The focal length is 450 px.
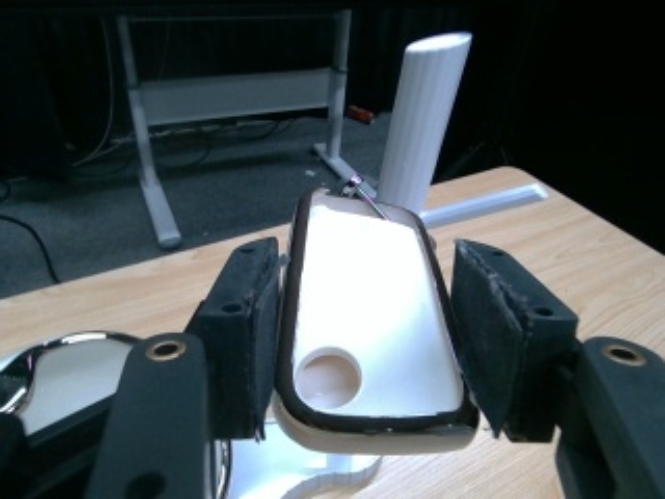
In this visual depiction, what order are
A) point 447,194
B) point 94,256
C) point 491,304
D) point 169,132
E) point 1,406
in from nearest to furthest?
1. point 491,304
2. point 1,406
3. point 447,194
4. point 94,256
5. point 169,132

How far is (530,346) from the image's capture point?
0.235ft

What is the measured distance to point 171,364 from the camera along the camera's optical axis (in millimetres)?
63

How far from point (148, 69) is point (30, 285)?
0.892 metres

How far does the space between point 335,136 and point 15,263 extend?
47.80 inches

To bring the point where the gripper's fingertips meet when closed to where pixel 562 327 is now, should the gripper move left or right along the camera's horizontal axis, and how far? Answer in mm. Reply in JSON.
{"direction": "right", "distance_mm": 28}

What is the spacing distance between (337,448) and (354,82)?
2.375 m

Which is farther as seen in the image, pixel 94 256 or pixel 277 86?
pixel 277 86

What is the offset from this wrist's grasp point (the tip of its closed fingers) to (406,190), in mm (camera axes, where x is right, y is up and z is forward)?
(20, 29, 57)

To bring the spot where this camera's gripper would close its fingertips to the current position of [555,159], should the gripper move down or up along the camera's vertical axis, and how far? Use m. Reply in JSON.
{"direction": "up", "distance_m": 0.239}

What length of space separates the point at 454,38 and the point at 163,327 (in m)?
0.312

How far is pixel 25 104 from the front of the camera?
1.268 metres

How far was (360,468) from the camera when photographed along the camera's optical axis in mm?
283

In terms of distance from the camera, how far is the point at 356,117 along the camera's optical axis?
2.356 metres

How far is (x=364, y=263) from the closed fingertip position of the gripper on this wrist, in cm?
1.2

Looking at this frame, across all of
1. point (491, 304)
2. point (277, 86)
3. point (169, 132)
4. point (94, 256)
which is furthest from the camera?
point (169, 132)

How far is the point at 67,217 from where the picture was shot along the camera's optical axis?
1.465m

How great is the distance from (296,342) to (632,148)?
1.135 m

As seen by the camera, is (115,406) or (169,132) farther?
(169,132)

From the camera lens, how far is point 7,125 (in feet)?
4.385

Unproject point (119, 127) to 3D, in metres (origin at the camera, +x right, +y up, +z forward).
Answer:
(-0.837, 0.478, 1.735)

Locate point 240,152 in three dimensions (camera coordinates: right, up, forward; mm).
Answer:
(-401, 419, 1938)

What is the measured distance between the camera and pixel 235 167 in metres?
1.841

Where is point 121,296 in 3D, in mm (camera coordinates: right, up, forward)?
(-184, -41, 386)

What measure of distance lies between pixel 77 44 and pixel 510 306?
6.047 ft

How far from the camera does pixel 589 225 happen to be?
556mm

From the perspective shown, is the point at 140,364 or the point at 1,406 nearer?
the point at 140,364
